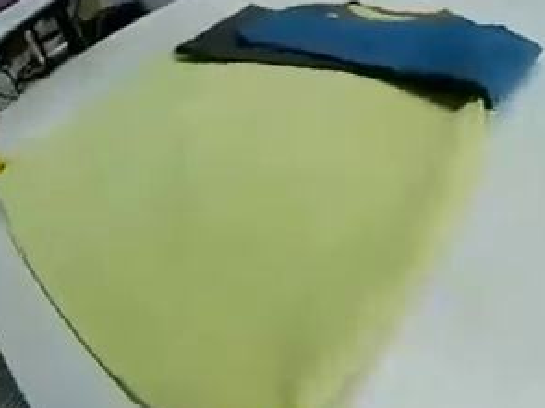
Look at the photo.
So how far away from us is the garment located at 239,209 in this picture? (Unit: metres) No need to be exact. 0.22 m.
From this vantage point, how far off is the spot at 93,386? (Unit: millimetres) 156 mm.
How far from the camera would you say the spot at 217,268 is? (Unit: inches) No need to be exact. 7 in.
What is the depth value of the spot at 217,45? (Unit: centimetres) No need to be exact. 40 cm.
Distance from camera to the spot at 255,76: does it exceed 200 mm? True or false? True.
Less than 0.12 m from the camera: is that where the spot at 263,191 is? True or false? False.
